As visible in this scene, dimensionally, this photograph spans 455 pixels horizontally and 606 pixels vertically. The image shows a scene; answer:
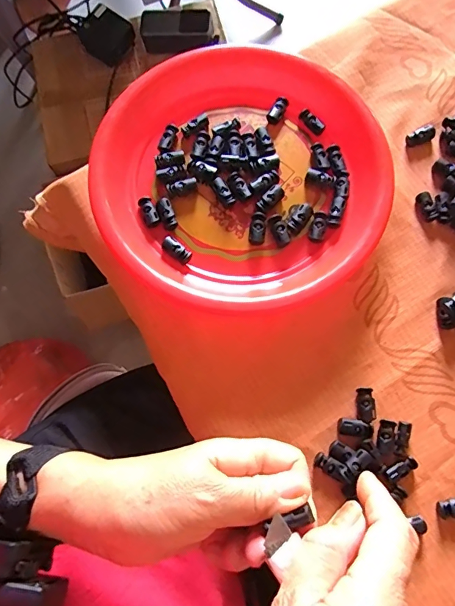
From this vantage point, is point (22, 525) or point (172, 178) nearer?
point (22, 525)

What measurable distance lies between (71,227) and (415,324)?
0.342 metres

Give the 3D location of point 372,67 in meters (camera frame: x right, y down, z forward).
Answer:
(0.150, -0.242, 0.446)

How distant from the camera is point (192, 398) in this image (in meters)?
0.369

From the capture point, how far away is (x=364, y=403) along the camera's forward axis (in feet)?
1.166

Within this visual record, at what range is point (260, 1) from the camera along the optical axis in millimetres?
1028

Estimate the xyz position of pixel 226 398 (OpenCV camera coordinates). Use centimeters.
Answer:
(-0.1, 8.2, 37.0)

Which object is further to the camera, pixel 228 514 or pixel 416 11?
pixel 416 11

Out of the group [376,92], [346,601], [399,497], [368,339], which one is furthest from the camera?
[376,92]

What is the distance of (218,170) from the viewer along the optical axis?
39.1 centimetres

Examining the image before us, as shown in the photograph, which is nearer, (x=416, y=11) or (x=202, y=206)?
(x=202, y=206)

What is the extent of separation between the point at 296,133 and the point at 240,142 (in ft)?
0.193

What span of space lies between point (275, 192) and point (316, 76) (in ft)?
0.399

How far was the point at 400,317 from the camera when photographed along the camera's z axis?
1.248 feet

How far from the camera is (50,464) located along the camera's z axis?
249 millimetres

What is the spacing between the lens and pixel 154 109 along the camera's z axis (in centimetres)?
40.9

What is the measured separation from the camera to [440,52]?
454 mm

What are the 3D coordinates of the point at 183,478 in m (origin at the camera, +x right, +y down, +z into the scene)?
(-0.023, 0.092, 0.227)

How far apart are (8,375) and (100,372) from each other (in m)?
0.393

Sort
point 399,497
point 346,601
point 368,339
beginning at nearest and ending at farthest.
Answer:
point 346,601 < point 399,497 < point 368,339

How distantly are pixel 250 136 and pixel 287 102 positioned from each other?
0.056 meters

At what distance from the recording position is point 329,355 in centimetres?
37.5

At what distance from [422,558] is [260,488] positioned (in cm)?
19.1
